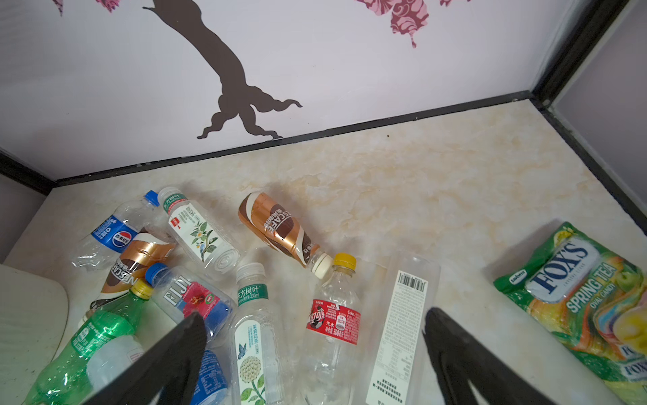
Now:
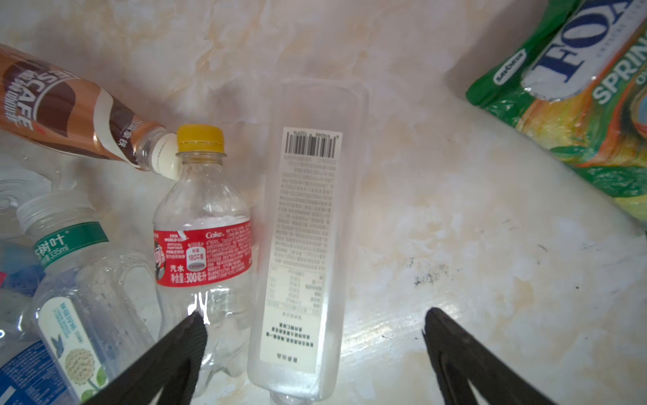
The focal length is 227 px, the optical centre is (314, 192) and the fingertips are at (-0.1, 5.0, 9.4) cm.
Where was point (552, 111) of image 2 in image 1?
[545, 307]
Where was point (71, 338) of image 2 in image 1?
[252, 348]
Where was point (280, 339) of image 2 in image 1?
[382, 390]
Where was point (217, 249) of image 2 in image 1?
[350, 322]
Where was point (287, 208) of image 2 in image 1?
[395, 310]
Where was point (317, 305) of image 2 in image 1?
[407, 374]
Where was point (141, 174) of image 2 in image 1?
[293, 268]
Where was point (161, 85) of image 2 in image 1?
[319, 226]
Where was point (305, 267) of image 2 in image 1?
[402, 347]
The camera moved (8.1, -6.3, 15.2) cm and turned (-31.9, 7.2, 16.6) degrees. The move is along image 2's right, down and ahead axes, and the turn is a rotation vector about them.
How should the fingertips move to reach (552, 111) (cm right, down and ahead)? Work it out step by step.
In image 1: (545, 307)
Lens distortion: small
Corrected for the turn = (545, 307) rotated by (31.9, -7.2, -16.6) degrees = (490, 113)
Disparity in x = 490 − 552 = -62 px
Pixels from centre = 490 − 314 = 176 px
Depth = (focal length × move right − pixels from centre × move ahead) ÷ disparity = (227 × 8.1 − 176 × 15.2) ÷ (-62) = (1838.7 − 2675.2) ÷ (-62) = -836.5 ÷ (-62) = 13.5 cm
Right of the camera ≈ 14.3 cm
Down from the camera ≈ -4.5 cm
Offset = (right, down, depth) − fingertips = (14.3, -4.5, 13.5) − (-0.1, 5.0, 9.4) = (14.4, -9.5, 4.1) cm
Would closing now pinch that exact spot? no
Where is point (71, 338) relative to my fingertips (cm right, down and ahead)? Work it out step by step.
In image 1: (252, 348)
Lens distortion: small
Corrected for the turn = (252, 348) rotated by (31.9, -7.2, -16.6) degrees = (259, 218)
Disparity in x = 259 − 71 = 188 px
Pixels from centre = 259 − 314 = -55 px
Depth = (focal length × move right − pixels from centre × move ahead) ÷ disparity = (227 × 8.1 − (-55) × 15.2) ÷ 188 = (1838.7 − (-836)) ÷ 188 = 2674.7 ÷ 188 = 14.2 cm
Right of the camera ≈ -15.2 cm
Down from the camera ≈ 8.5 cm
Offset = (right, down, depth) − fingertips = (-15.2, 8.5, 14.2) − (-0.1, 5.0, 9.4) = (-15.1, 3.5, 4.8) cm
Would closing now pinch that exact spot? no
